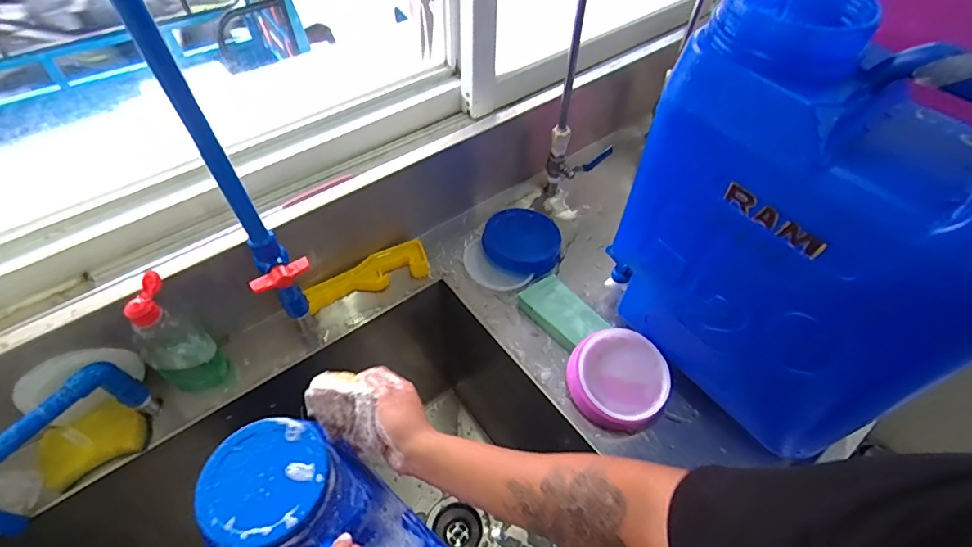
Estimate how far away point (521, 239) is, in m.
0.744
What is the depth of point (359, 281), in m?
0.705
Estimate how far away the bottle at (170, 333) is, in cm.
57.5
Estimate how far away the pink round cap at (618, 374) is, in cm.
61.7
